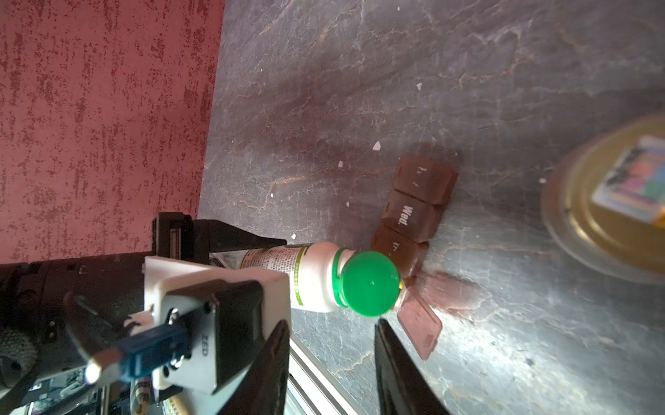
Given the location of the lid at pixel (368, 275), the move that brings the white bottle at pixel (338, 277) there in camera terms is 19 millimeters to the right, 4 millimeters up and 10 millimeters back.
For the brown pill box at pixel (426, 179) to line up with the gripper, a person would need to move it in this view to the left.
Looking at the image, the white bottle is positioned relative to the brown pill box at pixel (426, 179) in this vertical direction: down.
